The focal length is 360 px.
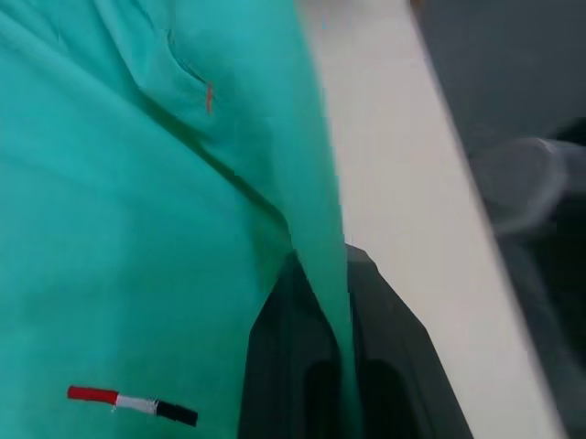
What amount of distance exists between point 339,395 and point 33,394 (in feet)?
0.247

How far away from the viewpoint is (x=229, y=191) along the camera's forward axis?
0.104 m

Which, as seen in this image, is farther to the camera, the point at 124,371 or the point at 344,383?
the point at 124,371

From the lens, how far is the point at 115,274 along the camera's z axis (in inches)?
3.83

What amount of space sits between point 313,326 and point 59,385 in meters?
0.069

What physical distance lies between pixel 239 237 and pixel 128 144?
44mm

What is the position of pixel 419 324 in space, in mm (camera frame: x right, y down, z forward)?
(23, 18, 65)

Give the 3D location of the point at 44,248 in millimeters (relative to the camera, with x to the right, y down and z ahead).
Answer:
(-69, 7, 99)

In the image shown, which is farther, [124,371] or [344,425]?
[124,371]

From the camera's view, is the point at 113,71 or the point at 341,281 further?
the point at 113,71

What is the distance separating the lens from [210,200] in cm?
10.3

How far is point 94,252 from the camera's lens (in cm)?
9.9

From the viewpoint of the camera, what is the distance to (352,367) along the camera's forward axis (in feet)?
0.207

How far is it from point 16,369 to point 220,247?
0.058 m

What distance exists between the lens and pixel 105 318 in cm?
9.3

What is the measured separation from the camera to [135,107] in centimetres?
10.9

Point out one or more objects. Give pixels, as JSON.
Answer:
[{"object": "cloth", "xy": [157, 230]}]

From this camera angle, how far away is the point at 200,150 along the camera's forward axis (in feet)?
0.343
